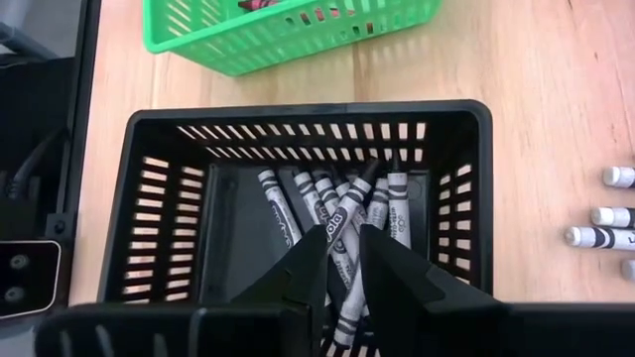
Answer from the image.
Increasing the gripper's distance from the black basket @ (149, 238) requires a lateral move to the right.
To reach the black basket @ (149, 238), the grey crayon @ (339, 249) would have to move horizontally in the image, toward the left.
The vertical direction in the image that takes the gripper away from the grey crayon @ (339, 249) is up.
